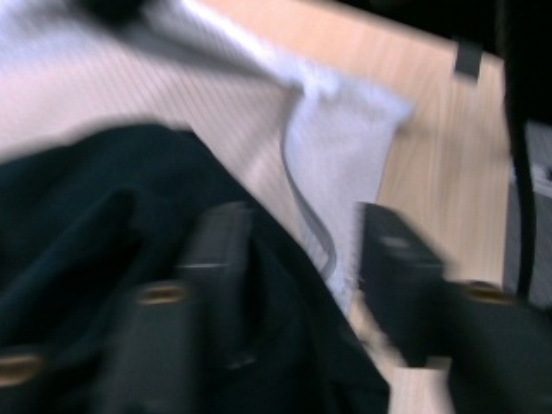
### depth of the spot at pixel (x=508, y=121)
325 mm

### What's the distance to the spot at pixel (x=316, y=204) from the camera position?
247 mm

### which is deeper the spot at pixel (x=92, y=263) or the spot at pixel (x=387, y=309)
the spot at pixel (x=92, y=263)

